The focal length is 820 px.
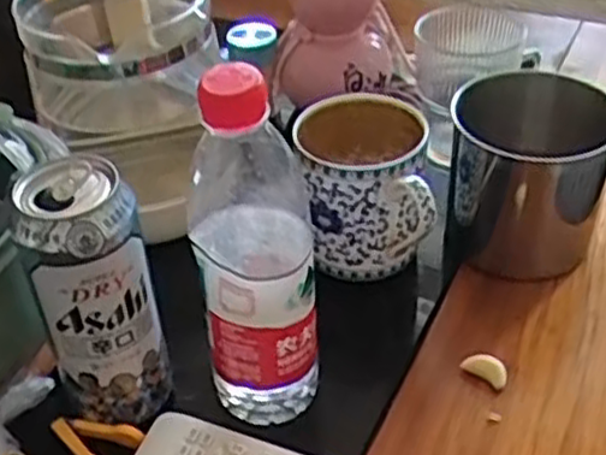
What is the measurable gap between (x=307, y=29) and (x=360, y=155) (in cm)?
15.1

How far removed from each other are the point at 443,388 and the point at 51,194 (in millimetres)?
274

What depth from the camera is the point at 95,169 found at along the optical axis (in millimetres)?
426

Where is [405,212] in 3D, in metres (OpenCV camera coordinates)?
(0.070, -0.010, 0.560)

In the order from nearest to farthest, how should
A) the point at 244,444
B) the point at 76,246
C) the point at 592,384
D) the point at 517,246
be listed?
the point at 76,246 < the point at 244,444 < the point at 592,384 < the point at 517,246

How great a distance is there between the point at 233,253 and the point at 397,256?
0.182m

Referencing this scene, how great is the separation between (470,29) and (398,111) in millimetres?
209

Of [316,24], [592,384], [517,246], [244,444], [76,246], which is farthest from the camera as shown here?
[316,24]

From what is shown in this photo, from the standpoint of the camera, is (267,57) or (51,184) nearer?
(51,184)

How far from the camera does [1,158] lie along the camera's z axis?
0.497 meters

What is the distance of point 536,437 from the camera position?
491 millimetres

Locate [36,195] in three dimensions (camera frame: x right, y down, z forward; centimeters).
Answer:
(-13.7, -1.6, 41.7)

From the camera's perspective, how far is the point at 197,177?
0.417 meters

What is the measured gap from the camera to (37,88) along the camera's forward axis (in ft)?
1.907

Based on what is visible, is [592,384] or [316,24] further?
[316,24]

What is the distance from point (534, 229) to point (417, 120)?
125 mm

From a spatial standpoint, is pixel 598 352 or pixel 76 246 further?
pixel 598 352

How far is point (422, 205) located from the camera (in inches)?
20.22

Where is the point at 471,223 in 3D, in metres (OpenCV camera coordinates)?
(0.128, -0.003, 0.627)

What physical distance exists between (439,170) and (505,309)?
16.7 centimetres

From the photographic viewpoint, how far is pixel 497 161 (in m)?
0.548

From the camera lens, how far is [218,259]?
0.440 m

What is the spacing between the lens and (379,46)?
73.8cm
